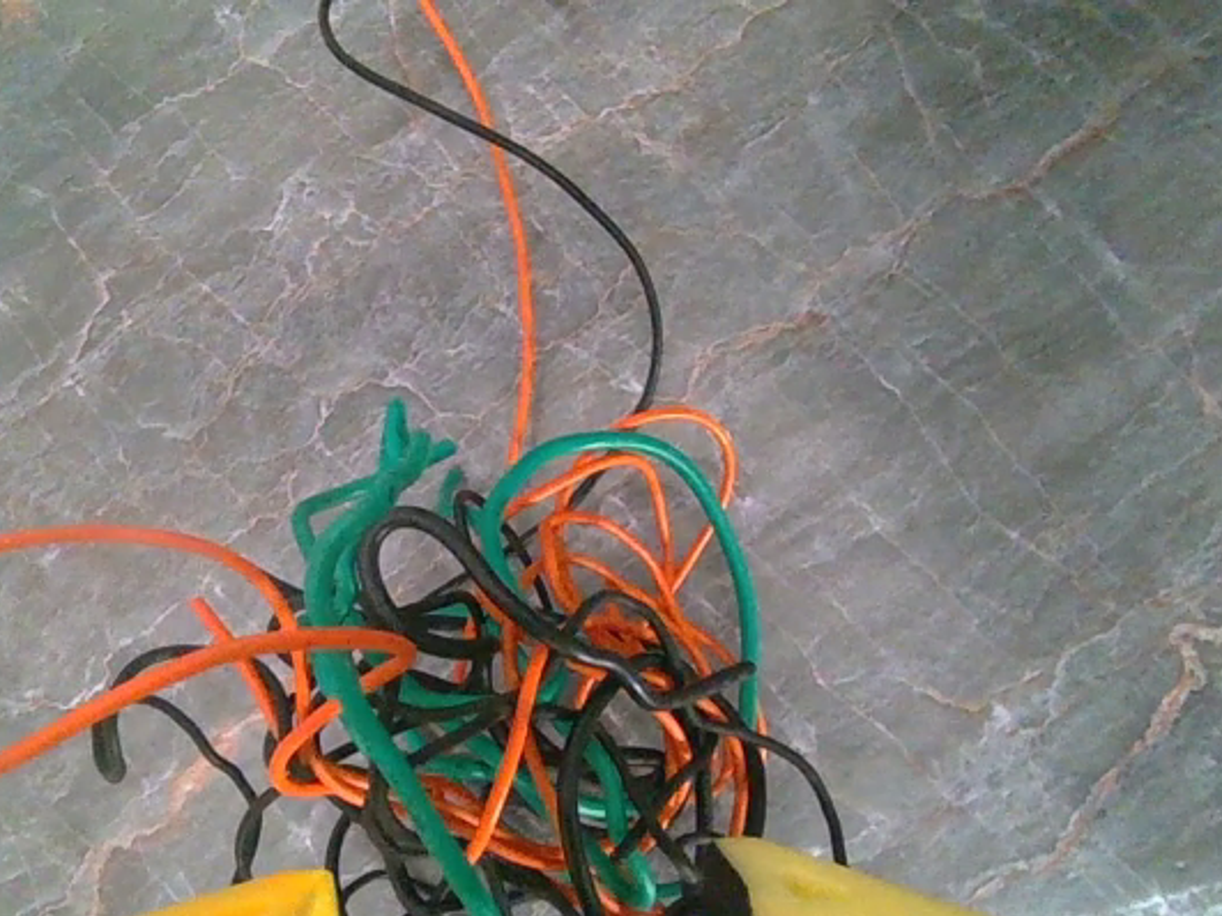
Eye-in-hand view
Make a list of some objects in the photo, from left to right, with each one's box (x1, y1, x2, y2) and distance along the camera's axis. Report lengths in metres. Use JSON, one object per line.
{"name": "black cable", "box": [90, 644, 292, 803], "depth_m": 0.188}
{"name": "black cable", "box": [230, 787, 281, 886], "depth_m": 0.181}
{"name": "black cable", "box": [437, 488, 555, 615], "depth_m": 0.177}
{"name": "black cable", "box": [612, 757, 702, 861], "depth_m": 0.147}
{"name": "black cable", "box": [695, 697, 849, 865], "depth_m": 0.158}

